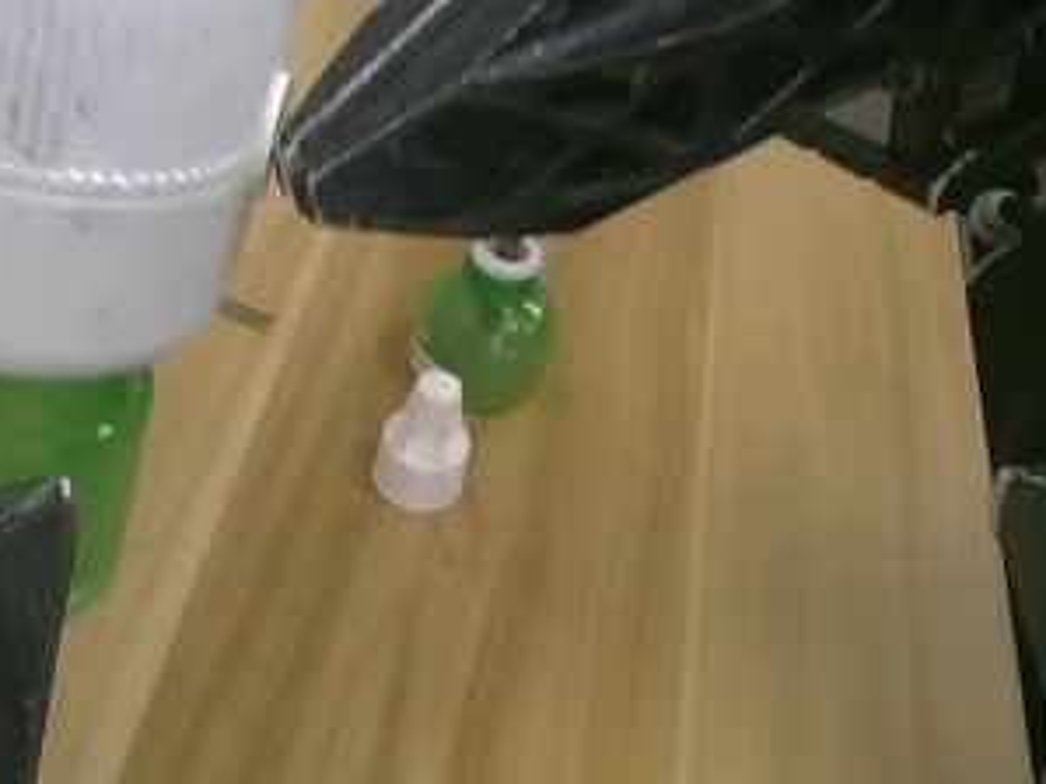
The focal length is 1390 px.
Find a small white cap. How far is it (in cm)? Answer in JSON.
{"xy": [421, 439], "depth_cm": 40.7}
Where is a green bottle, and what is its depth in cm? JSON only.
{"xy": [491, 323], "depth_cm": 42.8}
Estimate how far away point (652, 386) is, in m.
0.47
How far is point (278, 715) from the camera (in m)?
0.36
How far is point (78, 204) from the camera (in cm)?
10.8
